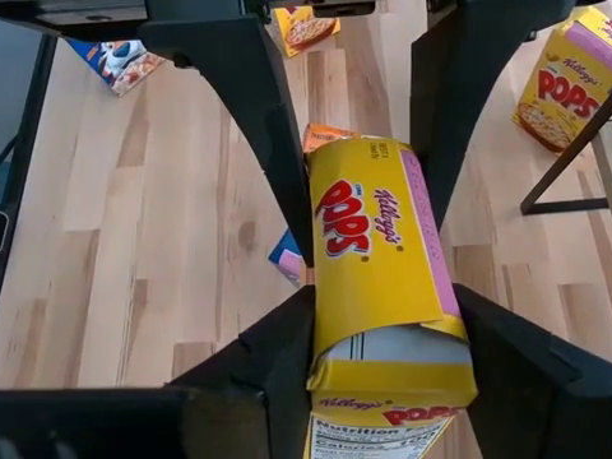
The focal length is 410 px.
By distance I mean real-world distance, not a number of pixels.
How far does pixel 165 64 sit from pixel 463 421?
502 millimetres

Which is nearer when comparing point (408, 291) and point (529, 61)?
point (408, 291)

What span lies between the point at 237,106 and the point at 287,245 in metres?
0.17

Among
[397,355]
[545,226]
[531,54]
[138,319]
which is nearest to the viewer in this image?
[397,355]

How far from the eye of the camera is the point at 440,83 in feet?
0.36

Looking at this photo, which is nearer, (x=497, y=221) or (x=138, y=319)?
(x=497, y=221)

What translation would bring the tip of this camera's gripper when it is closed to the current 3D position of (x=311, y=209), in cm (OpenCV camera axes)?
(-2.0, -2.4, 0.8)

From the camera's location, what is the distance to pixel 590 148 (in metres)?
0.39

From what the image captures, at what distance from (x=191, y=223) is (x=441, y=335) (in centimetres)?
38.2

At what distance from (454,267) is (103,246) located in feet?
1.15

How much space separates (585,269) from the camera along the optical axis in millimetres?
354

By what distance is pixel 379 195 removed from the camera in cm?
10.4

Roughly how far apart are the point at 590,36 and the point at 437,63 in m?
0.27

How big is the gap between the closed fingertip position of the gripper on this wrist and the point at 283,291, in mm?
294

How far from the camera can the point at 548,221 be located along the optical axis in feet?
1.23

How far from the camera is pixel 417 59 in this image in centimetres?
13.6

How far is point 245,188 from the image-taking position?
440 mm

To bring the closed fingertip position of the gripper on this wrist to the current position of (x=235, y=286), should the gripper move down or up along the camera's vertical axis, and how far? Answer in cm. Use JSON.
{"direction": "down", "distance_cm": 3.6}

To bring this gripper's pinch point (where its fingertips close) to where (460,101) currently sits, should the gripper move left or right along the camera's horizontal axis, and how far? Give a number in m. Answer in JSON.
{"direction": "right", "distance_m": 0.021}

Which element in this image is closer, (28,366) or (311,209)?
(311,209)

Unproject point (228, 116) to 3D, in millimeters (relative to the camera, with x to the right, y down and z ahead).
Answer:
(-85, -126, 474)

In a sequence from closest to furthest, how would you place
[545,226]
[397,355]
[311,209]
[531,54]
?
[397,355], [311,209], [545,226], [531,54]

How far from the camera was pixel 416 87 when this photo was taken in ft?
0.45

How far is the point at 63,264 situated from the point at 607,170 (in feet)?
1.59

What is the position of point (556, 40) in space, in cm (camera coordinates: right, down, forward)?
(19.9, -15.1, 30.8)

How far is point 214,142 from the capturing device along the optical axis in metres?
0.47

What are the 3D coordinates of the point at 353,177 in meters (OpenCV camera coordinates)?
(0.013, -0.014, 0.110)
